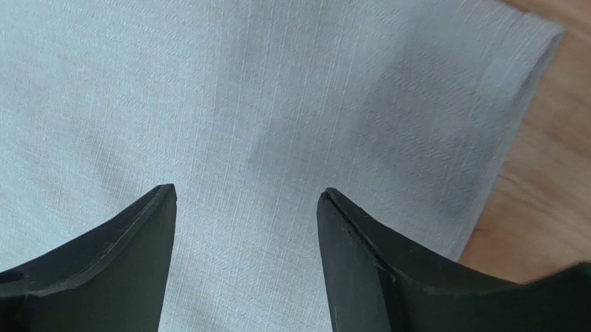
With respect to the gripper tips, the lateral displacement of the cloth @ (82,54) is 8.0 cm to the left.
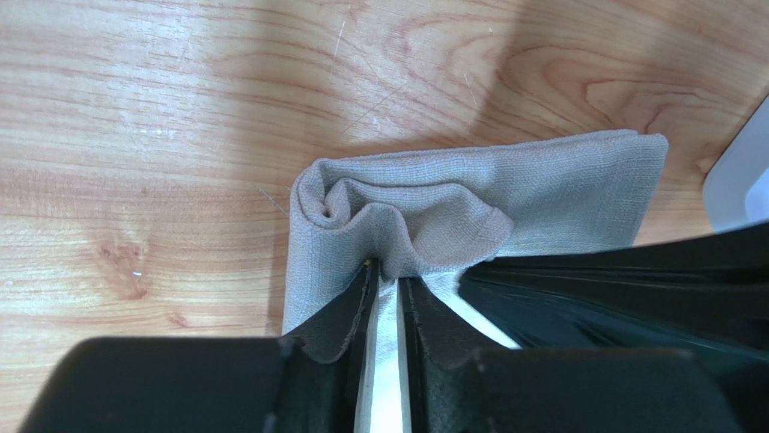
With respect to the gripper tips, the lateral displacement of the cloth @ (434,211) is 1.7 cm to the right.
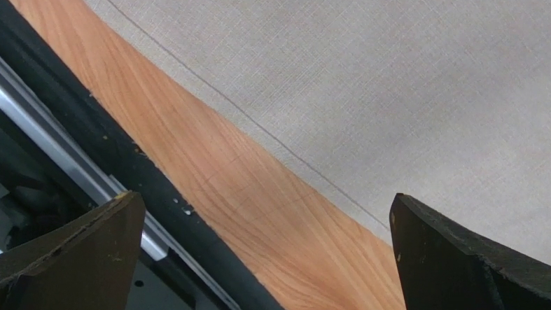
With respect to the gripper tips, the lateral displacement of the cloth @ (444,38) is 9.6 cm to the right.
